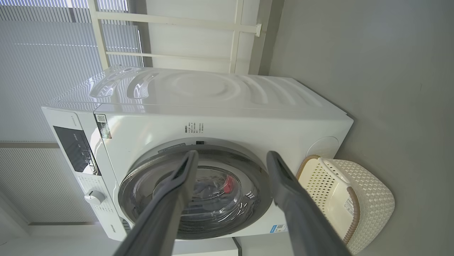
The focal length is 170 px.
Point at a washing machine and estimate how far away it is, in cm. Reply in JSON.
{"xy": [144, 114], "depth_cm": 40.3}
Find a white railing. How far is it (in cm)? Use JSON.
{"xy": [98, 15], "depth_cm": 79.6}
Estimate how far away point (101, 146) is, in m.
0.42
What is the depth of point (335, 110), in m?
0.50
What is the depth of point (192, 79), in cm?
59.7
